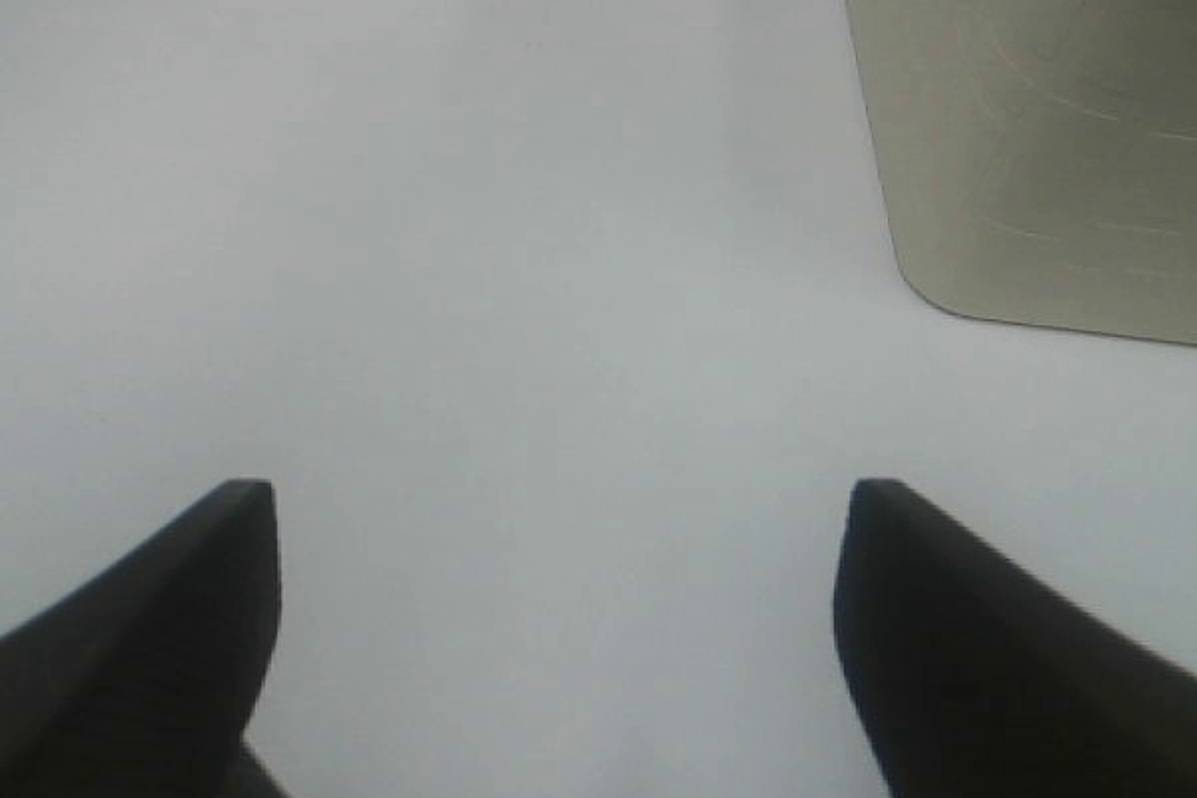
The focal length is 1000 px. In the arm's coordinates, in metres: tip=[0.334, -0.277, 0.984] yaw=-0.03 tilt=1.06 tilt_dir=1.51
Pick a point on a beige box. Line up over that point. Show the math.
Beige box: at (1038, 112)
Going straight down, the gripper lands: below the image
Gap right in the image ≈ 0.164 m
Gap up in the image ≈ 0.200 m
Image right, in the arm's axes = (cos(yaw), sin(yaw)) = (cos(-0.03), sin(-0.03)) = (1.000, -0.030)
Image up, in the arm's axes = (-sin(yaw), cos(yaw)) = (0.030, 1.000)
Move = gap right × image right + gap up × image up = 0.164 × (1.000, -0.030) + 0.200 × (0.030, 1.000) = (0.170, 0.195) m
Target = tip + move = (0.334, -0.277) + (0.170, 0.195) = (0.504, -0.082) m
Length of the move = √(0.170² + 0.195²) = 0.259 m
Lined up already (within 0.02 m)? 0.259 ≥ 0.02, so no
